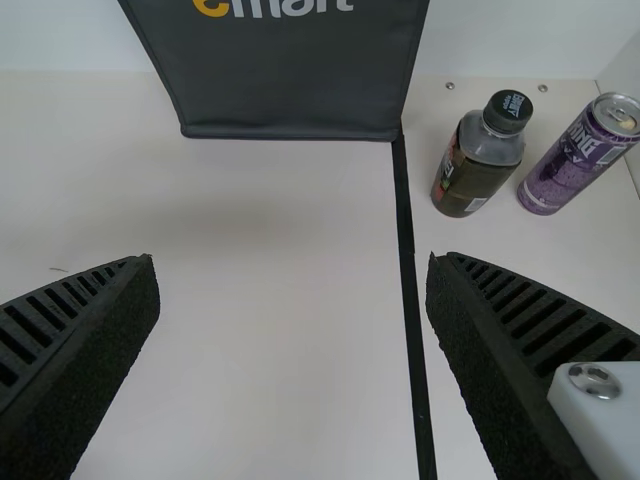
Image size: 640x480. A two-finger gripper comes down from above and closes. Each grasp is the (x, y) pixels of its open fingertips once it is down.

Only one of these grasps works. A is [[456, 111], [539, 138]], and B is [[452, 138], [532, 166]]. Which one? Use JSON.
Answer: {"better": "A", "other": "slips"}

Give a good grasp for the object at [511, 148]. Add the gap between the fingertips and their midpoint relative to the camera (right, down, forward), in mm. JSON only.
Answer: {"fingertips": [[454, 122], [540, 133]], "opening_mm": 84, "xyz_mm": [173, -109, 383]}

